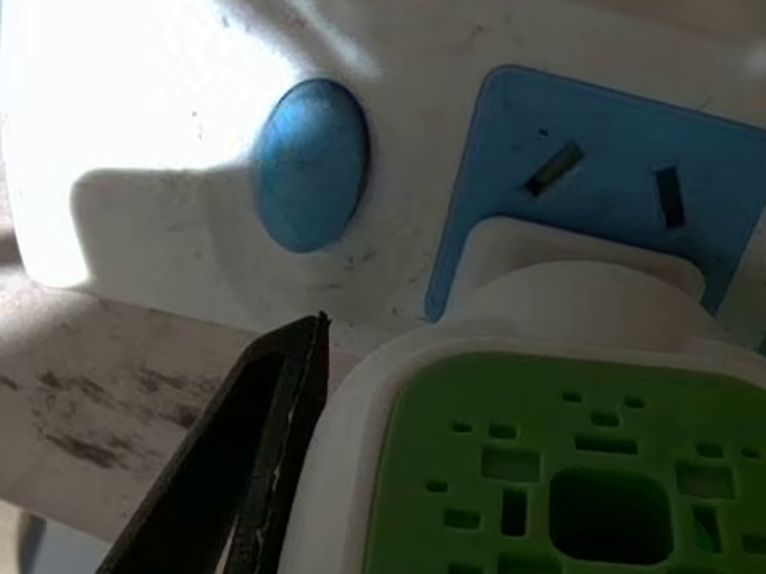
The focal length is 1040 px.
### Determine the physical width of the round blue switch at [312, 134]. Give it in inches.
0.5 inches

